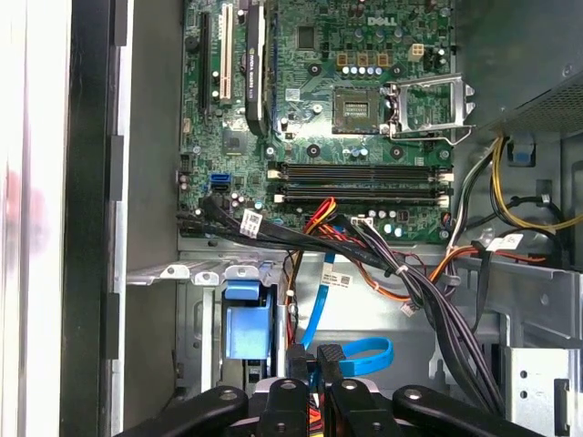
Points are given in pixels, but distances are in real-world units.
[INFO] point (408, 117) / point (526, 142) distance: 4.3 inches.
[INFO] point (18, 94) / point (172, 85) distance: 6.8 inches.
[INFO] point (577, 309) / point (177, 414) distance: 7.7 inches.
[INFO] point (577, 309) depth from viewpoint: 7.1 inches.
